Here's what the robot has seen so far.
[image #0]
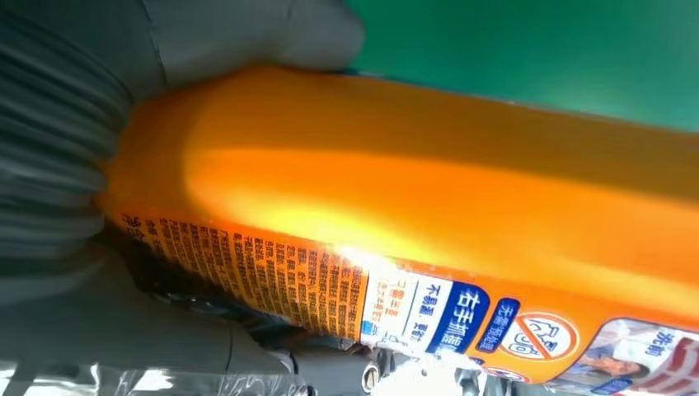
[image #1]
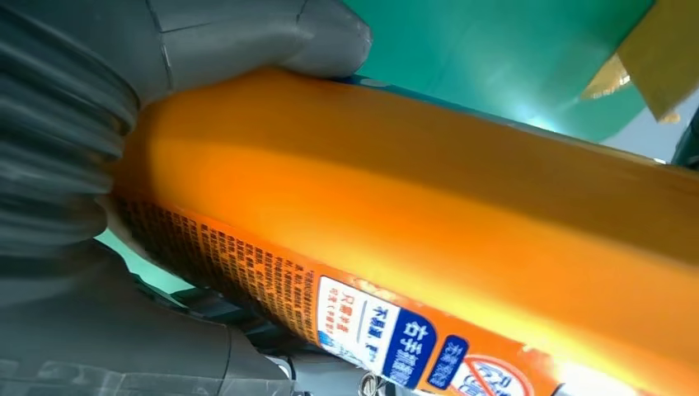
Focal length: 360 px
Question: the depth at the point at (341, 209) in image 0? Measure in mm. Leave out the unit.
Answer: 76

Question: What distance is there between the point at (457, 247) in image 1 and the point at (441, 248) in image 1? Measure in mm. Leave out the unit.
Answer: 3

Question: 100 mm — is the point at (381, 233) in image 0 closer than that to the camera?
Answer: yes

